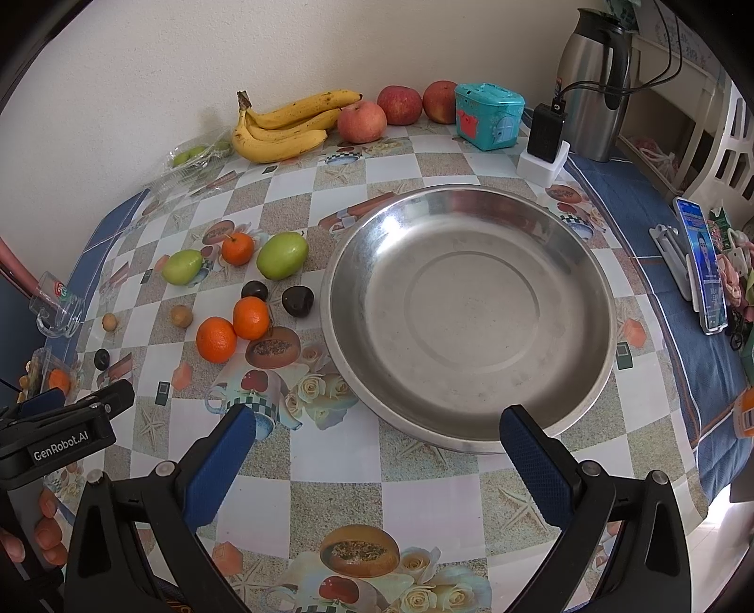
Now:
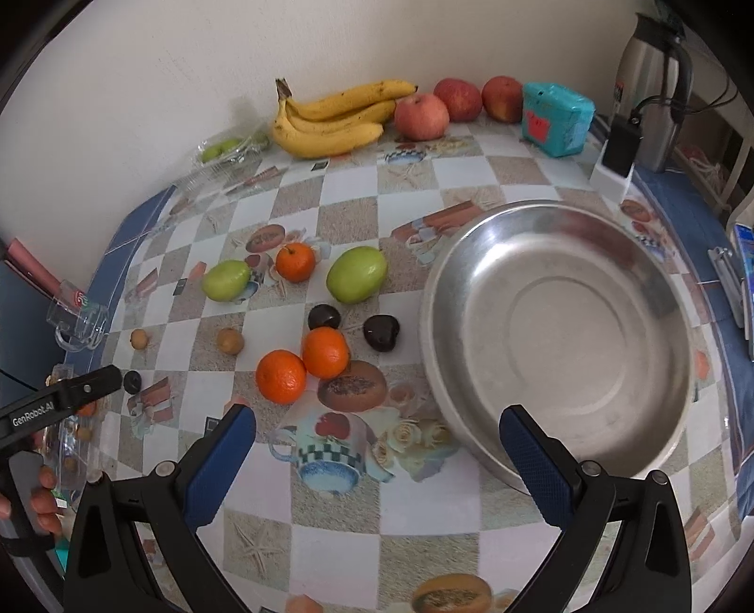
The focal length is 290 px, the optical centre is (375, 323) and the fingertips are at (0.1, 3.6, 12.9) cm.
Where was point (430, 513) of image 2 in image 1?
[334, 461]
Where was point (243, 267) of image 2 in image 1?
[197, 255]
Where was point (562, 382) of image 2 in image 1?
[463, 344]
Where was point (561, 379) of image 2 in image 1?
[463, 342]
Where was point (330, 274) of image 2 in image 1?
[259, 255]
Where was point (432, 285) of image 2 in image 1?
[335, 261]
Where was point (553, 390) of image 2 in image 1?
[455, 351]
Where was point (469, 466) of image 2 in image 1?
[368, 417]
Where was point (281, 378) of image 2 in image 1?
[213, 338]
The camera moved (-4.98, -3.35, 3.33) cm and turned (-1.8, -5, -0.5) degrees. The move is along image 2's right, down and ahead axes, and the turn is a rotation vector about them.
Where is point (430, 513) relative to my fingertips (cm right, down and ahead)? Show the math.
In image 1: (334, 461)
Lens distortion: too large to triangulate
Depth ≈ 15.8 cm
Right of the camera ≈ 3.6 cm
Down from the camera ≈ 12.4 cm
Offset = (right, down, depth) − fingertips = (3.6, 12.4, 15.8) − (0.1, 3.6, 12.9) = (3.5, 8.8, 2.9) cm
Would closing now pinch that exact spot? no
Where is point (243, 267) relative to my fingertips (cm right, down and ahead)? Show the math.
In image 1: (197, 255)
Lens distortion: too large to triangulate
Depth ≈ 25.9 cm
Right of the camera ≈ -12.9 cm
Down from the camera ≈ -5.6 cm
Offset = (right, down, depth) − fingertips = (-12.9, -5.6, 25.9) − (0.1, 3.6, 12.9) = (-13.0, -9.2, 13.0) cm
Would closing now pinch that exact spot? no
